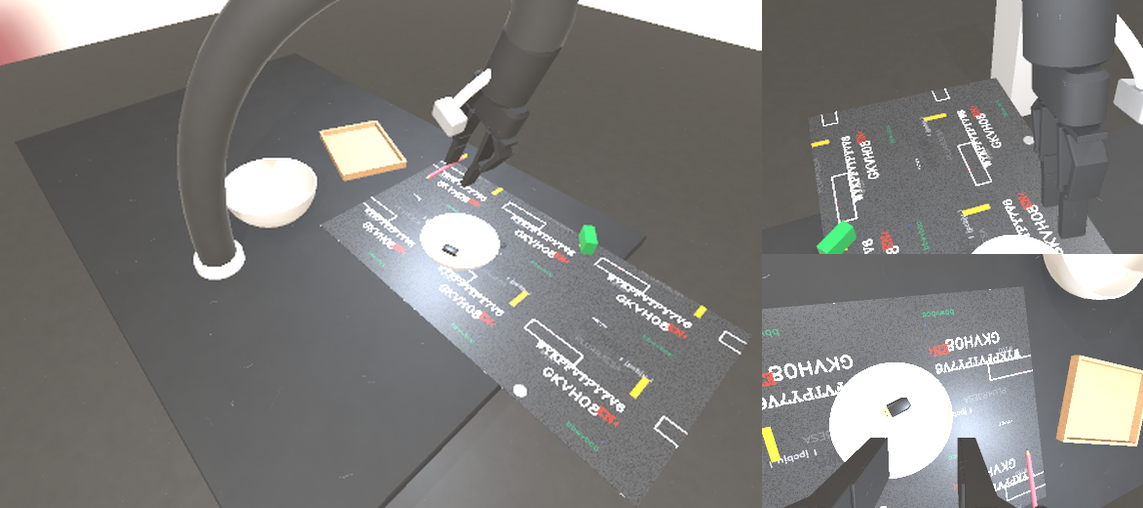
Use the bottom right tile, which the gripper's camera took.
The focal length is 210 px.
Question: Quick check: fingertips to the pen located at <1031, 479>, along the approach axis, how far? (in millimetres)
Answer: around 239 millimetres

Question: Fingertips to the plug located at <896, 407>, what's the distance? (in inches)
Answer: around 7.1 inches

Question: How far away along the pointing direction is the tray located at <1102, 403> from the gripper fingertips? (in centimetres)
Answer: around 30.5 centimetres

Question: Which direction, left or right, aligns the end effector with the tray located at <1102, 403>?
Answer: right

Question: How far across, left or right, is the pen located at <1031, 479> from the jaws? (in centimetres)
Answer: 15.9 centimetres right

